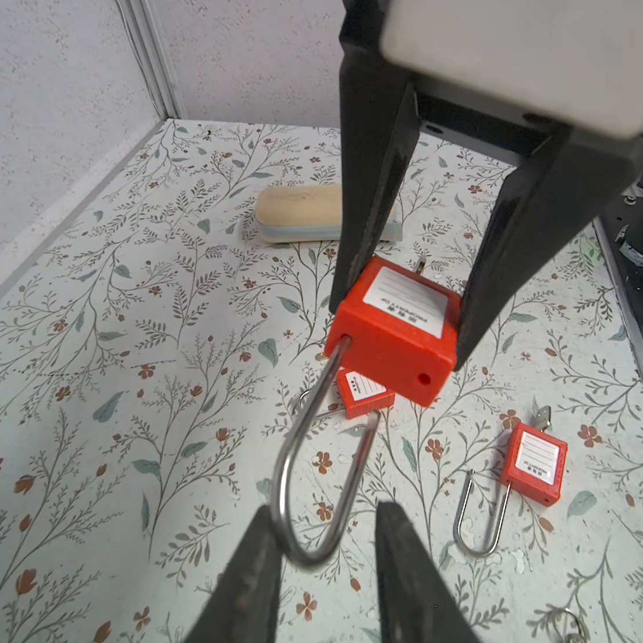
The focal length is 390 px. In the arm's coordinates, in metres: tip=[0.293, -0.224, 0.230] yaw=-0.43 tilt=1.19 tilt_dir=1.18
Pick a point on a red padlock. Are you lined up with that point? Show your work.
Red padlock: at (398, 329)
Going straight down, the gripper lands at: (352, 615)
Gap right in the image ≈ 0.024 m
Gap up in the image ≈ 0.048 m
Image right, in the arm's axes = (cos(yaw), sin(yaw)) = (cos(-0.43), sin(-0.43)) = (0.909, -0.417)
Image up, in the arm's axes = (-sin(yaw), cos(yaw)) = (0.417, 0.909)
Move = gap right × image right + gap up × image up = 0.024 × (0.909, -0.417) + 0.048 × (0.417, 0.909) = (0.042, 0.034) m
Target = tip + move = (0.293, -0.224) + (0.042, 0.034) = (0.335, -0.190) m
Length of the move = √(0.042² + 0.034²) = 0.054 m
Lined up (within 0.02 m)? 0.054 ≥ 0.02, so no
